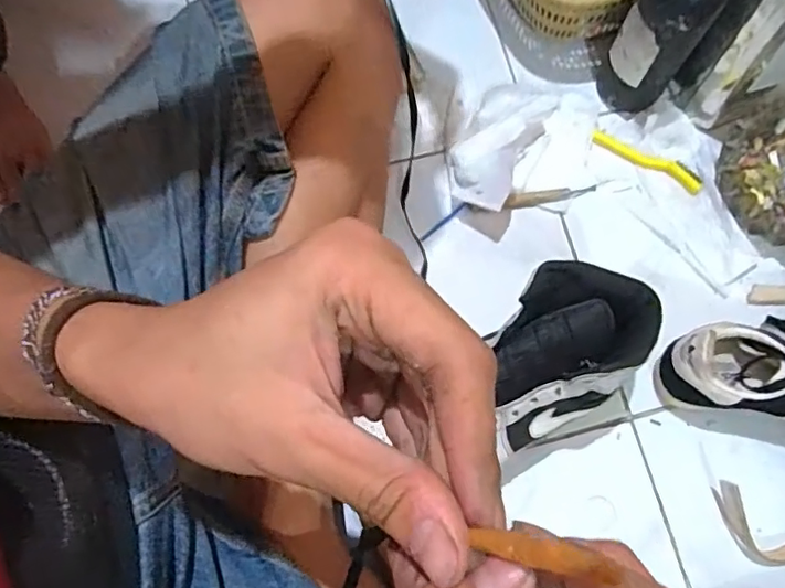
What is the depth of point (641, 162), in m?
0.603
